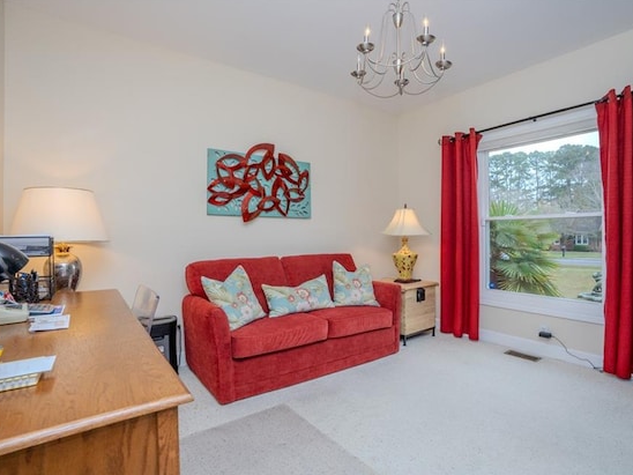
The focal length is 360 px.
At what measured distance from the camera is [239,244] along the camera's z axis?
131 inches

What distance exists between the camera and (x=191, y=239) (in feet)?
10.1

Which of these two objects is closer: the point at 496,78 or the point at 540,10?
the point at 540,10

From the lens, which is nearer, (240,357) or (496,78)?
(240,357)

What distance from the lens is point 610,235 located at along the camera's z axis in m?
2.55

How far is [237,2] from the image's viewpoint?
238cm

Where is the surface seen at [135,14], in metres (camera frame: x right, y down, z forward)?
(-1.23, -1.52, 2.53)

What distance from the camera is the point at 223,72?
323cm

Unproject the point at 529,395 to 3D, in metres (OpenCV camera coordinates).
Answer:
(1.42, 1.05, 2.30)

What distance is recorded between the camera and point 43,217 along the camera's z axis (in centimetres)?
213

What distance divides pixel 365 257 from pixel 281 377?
1988 millimetres

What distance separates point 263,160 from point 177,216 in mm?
927

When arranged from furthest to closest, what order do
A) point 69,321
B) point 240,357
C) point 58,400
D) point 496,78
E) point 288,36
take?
point 496,78, point 288,36, point 240,357, point 69,321, point 58,400

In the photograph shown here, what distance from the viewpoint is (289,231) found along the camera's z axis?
11.7 ft

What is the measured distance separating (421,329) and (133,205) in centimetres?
284

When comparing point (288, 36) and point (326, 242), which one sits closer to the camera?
point (288, 36)

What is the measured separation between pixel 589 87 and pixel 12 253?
374cm

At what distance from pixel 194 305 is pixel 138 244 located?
721mm

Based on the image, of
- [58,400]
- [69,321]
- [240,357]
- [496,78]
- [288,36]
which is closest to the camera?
[58,400]

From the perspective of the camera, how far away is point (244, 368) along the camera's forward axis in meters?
2.37

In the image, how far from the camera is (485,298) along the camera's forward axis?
356cm

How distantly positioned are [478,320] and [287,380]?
2.08 meters

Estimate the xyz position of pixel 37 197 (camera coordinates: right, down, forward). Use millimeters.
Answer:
(-1602, -232, 2159)
